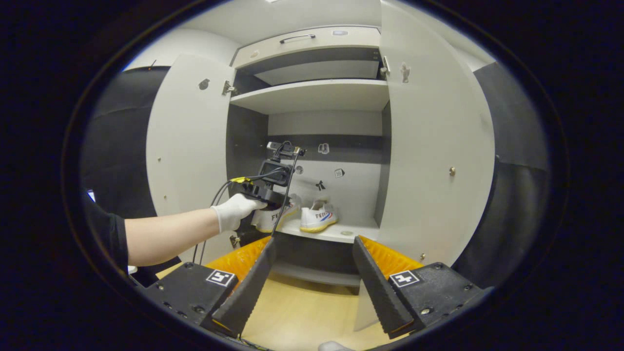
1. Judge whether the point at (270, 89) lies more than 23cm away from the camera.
yes
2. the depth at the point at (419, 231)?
14.2cm
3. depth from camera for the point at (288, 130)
64.2cm
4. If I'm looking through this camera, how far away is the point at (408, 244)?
16.6cm
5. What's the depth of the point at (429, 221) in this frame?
12.4cm
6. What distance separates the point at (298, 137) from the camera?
63.6cm
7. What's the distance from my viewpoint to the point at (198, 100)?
27.9cm
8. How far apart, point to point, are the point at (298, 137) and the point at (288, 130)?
5.8cm
